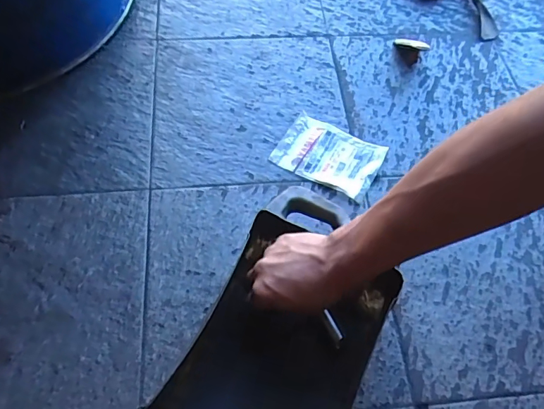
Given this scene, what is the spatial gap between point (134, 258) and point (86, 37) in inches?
14.37

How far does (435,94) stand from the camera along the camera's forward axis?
705 millimetres

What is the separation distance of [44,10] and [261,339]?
1.732 feet

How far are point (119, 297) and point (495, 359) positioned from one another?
449 mm

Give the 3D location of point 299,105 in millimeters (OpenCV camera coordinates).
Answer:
(42, -154, 678)

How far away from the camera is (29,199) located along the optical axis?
580mm

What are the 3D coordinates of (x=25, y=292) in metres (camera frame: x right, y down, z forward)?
(-0.294, 0.105, 0.519)

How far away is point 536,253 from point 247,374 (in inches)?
16.02

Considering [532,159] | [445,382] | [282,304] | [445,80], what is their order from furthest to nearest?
1. [445,80]
2. [445,382]
3. [282,304]
4. [532,159]

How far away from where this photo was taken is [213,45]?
731 mm

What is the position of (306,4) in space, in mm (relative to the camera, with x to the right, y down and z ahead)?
(63, -363, 789)

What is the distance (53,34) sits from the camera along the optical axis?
2.059 ft

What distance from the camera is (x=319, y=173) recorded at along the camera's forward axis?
2.010ft

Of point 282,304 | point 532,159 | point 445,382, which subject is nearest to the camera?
point 532,159

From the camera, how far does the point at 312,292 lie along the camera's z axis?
0.414 metres

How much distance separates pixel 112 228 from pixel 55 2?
12.83 inches

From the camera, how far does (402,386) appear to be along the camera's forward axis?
48.9cm

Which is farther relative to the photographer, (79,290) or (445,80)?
(445,80)

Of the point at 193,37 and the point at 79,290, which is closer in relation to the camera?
the point at 79,290

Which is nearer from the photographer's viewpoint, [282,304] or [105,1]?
[282,304]

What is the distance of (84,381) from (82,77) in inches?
17.82

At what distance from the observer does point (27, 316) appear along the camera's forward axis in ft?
1.661

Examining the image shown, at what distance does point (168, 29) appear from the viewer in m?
0.743
